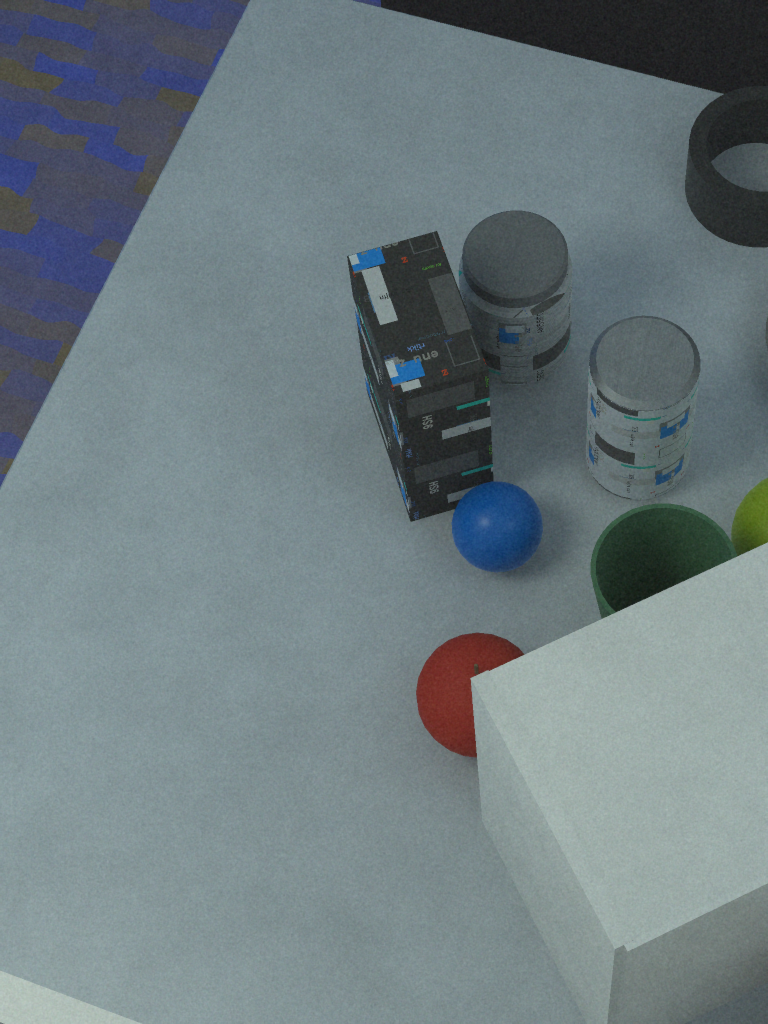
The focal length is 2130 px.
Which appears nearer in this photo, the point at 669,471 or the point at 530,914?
the point at 530,914

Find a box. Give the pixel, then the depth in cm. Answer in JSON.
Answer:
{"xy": [423, 372], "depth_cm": 122.4}

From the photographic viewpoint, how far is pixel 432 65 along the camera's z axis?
1.528 m

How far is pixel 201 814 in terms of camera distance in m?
1.279

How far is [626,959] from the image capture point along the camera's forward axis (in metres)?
1.015

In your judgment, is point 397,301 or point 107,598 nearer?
point 397,301

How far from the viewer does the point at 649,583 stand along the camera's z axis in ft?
4.284

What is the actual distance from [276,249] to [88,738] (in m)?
0.373

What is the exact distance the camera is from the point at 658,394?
4.102 feet

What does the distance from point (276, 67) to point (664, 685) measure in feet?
2.174

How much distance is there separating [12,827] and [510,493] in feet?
1.193

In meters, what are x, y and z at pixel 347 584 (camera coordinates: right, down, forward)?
(-0.023, 0.046, 1.343)

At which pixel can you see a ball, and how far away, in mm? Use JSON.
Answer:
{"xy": [497, 526], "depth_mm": 1294}

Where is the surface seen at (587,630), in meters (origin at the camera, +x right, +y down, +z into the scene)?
(0.103, 0.060, 1.079)

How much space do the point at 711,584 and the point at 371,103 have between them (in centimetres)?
56.9

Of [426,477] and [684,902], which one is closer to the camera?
[684,902]

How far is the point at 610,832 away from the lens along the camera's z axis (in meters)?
1.030

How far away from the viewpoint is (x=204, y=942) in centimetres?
124.2

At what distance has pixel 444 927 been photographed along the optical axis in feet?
4.058
